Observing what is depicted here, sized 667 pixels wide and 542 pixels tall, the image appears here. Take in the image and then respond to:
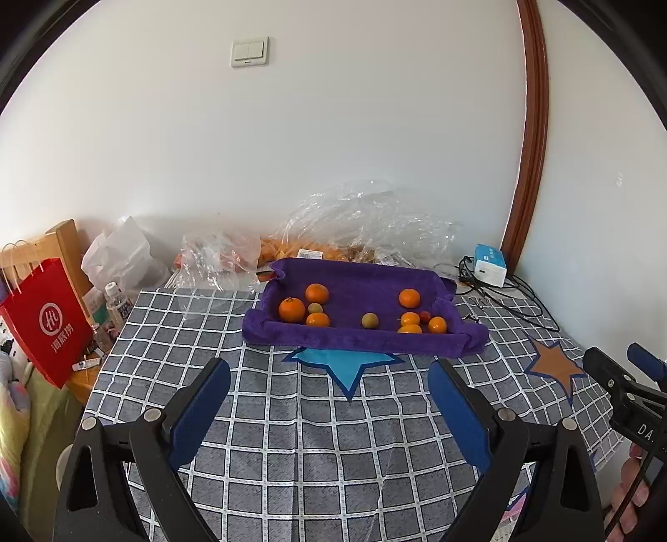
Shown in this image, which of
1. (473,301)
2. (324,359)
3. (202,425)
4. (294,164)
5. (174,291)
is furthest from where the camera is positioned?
(294,164)

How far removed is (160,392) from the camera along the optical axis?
0.893 ft

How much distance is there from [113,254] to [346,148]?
61.5 centimetres

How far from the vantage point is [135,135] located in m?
0.443

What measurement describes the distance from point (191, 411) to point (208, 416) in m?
0.013

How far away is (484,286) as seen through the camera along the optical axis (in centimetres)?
56.6

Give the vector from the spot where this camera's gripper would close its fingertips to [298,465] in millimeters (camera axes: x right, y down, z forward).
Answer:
(-33, 152, 96)

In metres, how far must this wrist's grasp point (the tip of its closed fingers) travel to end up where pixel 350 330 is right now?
0.240

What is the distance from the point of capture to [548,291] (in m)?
0.541

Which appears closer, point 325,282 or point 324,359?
point 324,359

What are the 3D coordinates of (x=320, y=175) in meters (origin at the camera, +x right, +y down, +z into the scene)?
(-0.023, -0.276, 0.575)

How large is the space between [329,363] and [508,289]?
0.540 m

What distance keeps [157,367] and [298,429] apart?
229 mm

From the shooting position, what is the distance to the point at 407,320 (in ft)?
1.339

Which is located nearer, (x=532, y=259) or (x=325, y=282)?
(x=325, y=282)

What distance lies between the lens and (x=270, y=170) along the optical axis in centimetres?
55.8

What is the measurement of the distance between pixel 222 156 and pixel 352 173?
1.053 ft

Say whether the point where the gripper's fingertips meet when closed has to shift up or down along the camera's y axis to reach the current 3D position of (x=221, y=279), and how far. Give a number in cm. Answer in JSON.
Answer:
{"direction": "up", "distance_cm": 5.4}

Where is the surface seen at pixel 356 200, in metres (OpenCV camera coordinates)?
(0.062, -0.211, 0.576)

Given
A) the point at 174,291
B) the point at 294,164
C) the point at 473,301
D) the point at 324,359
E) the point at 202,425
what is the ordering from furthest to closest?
the point at 294,164
the point at 473,301
the point at 174,291
the point at 324,359
the point at 202,425

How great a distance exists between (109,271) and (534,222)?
118.5 centimetres

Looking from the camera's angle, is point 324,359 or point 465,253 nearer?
point 324,359

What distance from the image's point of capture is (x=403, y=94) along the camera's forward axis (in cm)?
46.8

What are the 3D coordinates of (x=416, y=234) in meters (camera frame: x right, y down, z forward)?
(0.213, -0.137, 0.595)

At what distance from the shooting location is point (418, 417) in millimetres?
285

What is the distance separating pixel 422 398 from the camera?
310 millimetres

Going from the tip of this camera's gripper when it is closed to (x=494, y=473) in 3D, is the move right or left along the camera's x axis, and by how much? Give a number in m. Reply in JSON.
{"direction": "right", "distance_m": 0.044}
